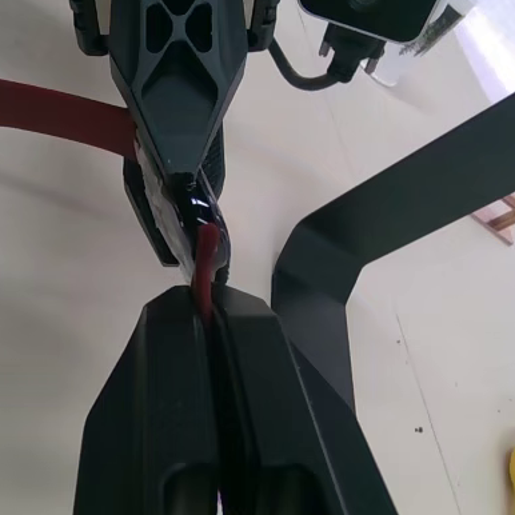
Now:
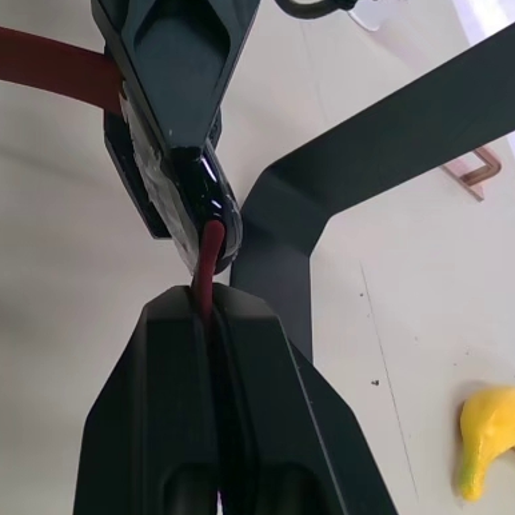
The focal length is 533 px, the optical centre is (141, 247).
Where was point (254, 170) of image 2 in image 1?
[288, 224]
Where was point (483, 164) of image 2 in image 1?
[510, 209]
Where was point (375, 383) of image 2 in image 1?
[419, 430]
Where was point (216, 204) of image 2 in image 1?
moved
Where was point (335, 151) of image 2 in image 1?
[365, 204]
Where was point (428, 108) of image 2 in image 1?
[452, 162]
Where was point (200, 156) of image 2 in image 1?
moved
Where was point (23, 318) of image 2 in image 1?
[84, 365]
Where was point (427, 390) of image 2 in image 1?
[472, 437]
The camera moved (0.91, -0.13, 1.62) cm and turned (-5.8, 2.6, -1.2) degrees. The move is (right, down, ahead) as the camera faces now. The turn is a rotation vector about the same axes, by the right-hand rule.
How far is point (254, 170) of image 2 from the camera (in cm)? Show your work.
In image 1: (288, 224)
Lens distortion: small
Corrected for the turn = (288, 224) rotated by (5.8, -2.6, 1.2) degrees = (264, 173)
Parallax in x = 264 - 254 = 10 px
Pixels from centre = 264 - 141 = 123 px
Depth = (focal length * move right - pixels from centre * move ahead) / parallax = (533 * 0.91 - 123 * 1.62) / 10 = (485.03 - 199.26) / 10 = 285.77 / 10 = 28.6 cm
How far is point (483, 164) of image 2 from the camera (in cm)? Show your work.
In image 1: (510, 209)
Lens distortion: too large to triangulate
Estimated depth: about 46.1 cm
